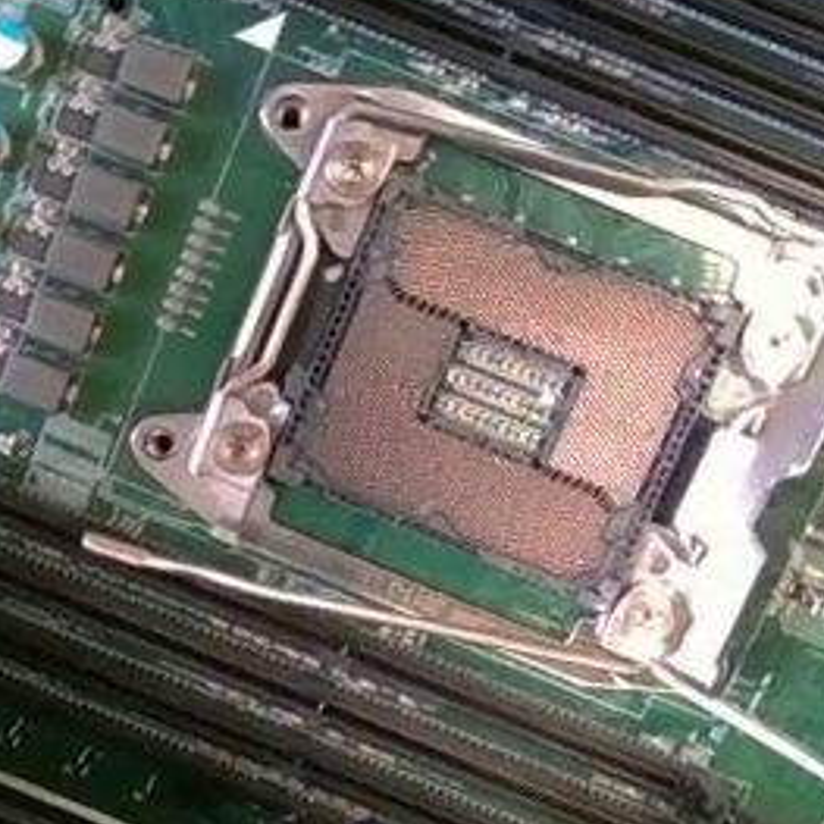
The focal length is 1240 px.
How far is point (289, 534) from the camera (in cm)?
20.1
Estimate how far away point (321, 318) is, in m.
0.196
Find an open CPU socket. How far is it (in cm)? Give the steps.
Location: (496, 383)
Edge pixels: (315, 324), (680, 458)
Size in the image = sqrt((680 - 315)^2 + (458 - 324)^2) = 389 px
Actual size ≈ 6.1 cm
Distance from the camera = focal length * actual size / size in the image = 1240 * 6.1 / 389 = 19.4 cm
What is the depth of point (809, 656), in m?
0.198
